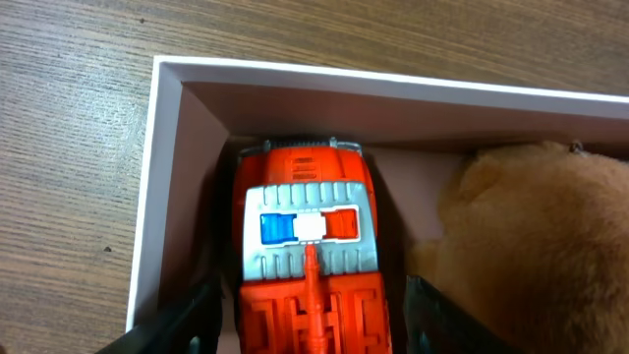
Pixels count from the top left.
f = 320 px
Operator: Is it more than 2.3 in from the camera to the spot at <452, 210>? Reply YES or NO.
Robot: YES
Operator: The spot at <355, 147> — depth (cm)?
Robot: 13.5 cm
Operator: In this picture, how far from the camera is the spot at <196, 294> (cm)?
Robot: 7.8 cm
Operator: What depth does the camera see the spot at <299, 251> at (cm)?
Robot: 9.4 cm
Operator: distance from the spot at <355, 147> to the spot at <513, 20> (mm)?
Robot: 132 mm
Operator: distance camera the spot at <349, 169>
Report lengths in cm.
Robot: 11.8 cm
